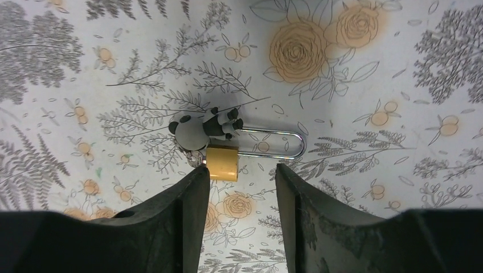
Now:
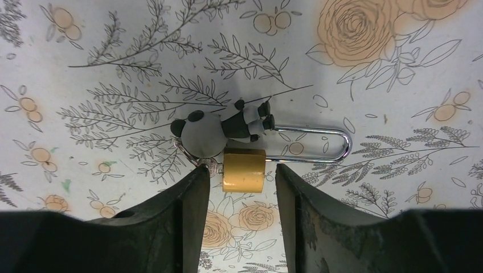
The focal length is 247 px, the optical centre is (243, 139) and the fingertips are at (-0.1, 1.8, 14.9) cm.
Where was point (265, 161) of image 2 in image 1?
[239, 156]
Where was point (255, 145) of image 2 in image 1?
[231, 143]
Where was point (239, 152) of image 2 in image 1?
[217, 147]
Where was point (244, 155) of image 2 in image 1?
[220, 149]
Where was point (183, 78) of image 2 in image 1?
[179, 93]
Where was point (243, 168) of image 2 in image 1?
[222, 160]
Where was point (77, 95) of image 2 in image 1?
[110, 105]
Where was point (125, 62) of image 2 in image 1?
[141, 82]
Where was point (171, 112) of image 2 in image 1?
[171, 117]
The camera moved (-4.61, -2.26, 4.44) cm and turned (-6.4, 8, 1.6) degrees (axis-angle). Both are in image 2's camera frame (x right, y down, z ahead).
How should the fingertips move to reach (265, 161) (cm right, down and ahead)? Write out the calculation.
Same point in image 1: (239, 156)
Lens distortion: small
Without the rotation = (239, 156) rotated by (6.4, -8, -1.6) degrees = (204, 129)
Disparity in x = 204 − 265 = -61 px
Pixels from centre = 204 − 243 = -39 px
Depth = (focal length × move right − pixels from centre × move ahead) ÷ disparity = (247 × (-4.61) − (-39) × 4.44) ÷ (-61) = (-1138.67 − (-173.16)) ÷ (-61) = -965.51 ÷ (-61) = 15.8 cm
Right of the camera = (x − centre x) × depth ÷ focal length = (265 − 243) × 15.8 ÷ 247 = 1.4 cm
Down from the camera = (y − centre y) × depth ÷ focal length = (161 − 139) × 15.8 ÷ 247 = 1.4 cm
From the fingertips = (right, down, depth) − fingertips = (1.4, 1.4, 15.8) − (-0.1, 1.8, 14.9) = (1.5, -0.4, 0.9) cm
Would the fingertips close on that exact spot? maybe
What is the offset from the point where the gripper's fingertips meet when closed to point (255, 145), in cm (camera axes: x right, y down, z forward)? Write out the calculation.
Same point in image 1: (231, 143)
Lens distortion: small
Without the rotation = (231, 143) rotated by (6.4, -8, -1.6) degrees = (196, 116)
Disparity in x = 196 − 255 = -59 px
Pixels from centre = 196 − 243 = -47 px
Depth = (focal length × move right − pixels from centre × move ahead) ÷ disparity = (247 × (-4.61) − (-47) × 4.44) ÷ (-59) = (-1138.67 − (-208.68)) ÷ (-59) = -929.99 ÷ (-59) = 15.8 cm
Right of the camera = (x − centre x) × depth ÷ focal length = (255 − 243) × 15.8 ÷ 247 = 0.8 cm
Down from the camera = (y − centre y) × depth ÷ focal length = (145 − 139) × 15.8 ÷ 247 = 0.4 cm
From the fingertips = (right, down, depth) − fingertips = (0.8, 0.4, 15.8) − (-0.1, 1.8, 14.9) = (0.9, -1.4, 0.9) cm
Would the fingertips close on that exact spot? no
